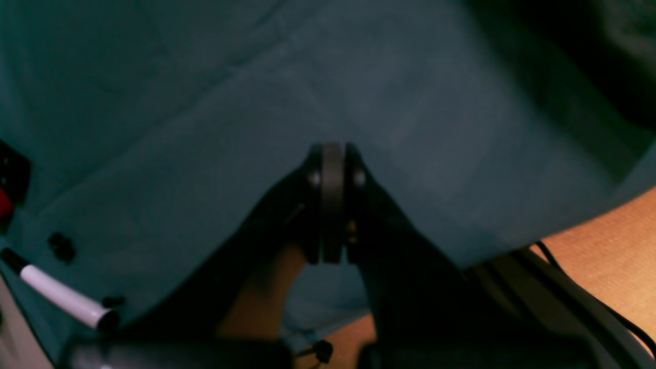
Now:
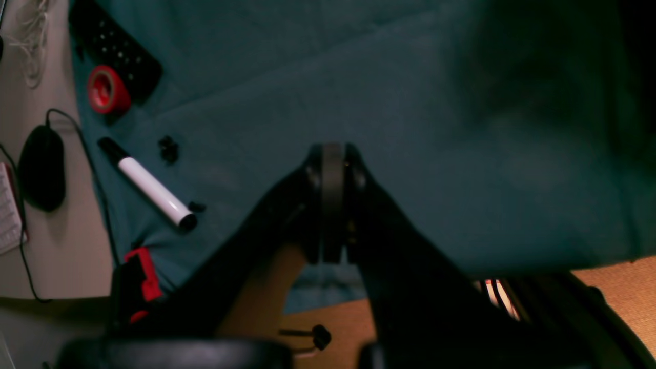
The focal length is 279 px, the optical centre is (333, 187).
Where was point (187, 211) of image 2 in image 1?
[103, 309]
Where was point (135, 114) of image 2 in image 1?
[20, 217]
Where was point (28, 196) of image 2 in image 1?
out of view
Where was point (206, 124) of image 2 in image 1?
[94, 210]
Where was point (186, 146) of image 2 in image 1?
[80, 238]
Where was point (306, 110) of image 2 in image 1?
[194, 172]
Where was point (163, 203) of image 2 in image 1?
[74, 308]
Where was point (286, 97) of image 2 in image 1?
[169, 162]
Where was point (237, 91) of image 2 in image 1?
[116, 167]
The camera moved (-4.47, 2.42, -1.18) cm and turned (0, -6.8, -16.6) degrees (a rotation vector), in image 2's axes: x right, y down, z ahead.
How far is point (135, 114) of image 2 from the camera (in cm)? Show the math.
In image 1: (20, 217)
Lens distortion: too large to triangulate
Depth ≈ 28.6 cm
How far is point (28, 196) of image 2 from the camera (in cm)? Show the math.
In image 1: out of view, so can't triangulate
Depth ≈ 34.6 cm
